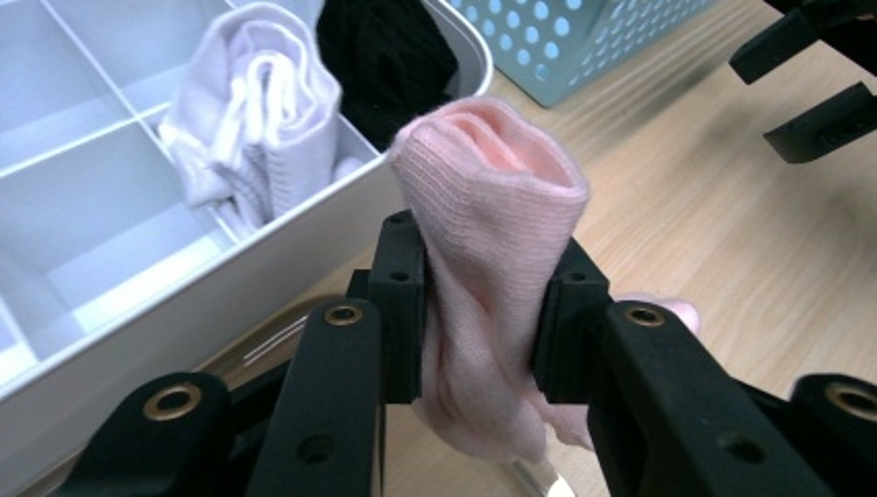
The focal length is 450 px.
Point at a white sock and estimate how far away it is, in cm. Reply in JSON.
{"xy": [257, 114], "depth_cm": 15.7}
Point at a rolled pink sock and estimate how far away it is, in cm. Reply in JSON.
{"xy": [487, 237], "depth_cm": 8.0}
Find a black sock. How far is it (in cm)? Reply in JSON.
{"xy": [381, 54], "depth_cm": 16.4}
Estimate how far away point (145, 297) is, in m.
0.187
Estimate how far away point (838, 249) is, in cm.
27.2
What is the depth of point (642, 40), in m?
0.303
